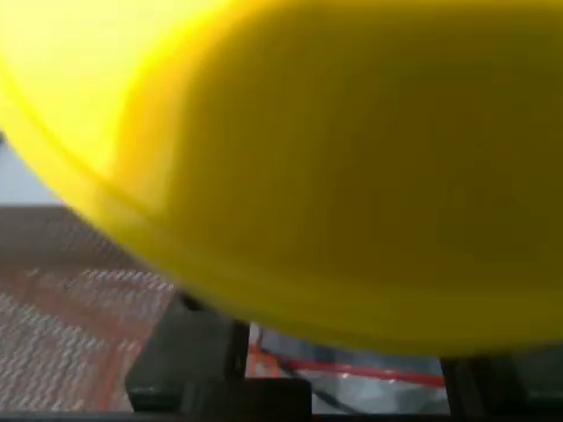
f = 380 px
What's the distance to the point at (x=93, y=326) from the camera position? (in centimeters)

29.3 cm

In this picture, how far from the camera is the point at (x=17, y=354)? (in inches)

11.4 in

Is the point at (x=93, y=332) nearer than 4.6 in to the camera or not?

no

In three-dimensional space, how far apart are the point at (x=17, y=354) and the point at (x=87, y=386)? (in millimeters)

65 mm

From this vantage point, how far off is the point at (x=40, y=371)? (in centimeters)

28.0 cm

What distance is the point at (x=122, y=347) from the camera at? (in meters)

0.281 m

